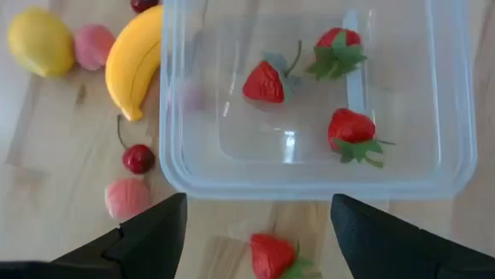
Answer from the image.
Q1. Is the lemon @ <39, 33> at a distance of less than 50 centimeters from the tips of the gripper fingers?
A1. yep

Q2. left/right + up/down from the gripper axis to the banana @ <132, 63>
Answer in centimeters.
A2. left 8.5 centimeters / up 5.1 centimeters

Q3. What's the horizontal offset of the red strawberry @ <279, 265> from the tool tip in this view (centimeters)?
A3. right 2.0 centimeters

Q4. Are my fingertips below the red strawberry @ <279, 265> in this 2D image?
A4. nope

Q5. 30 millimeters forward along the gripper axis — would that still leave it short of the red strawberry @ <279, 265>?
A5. yep

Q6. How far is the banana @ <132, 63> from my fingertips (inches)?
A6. 6.0 inches

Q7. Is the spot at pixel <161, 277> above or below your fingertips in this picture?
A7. below

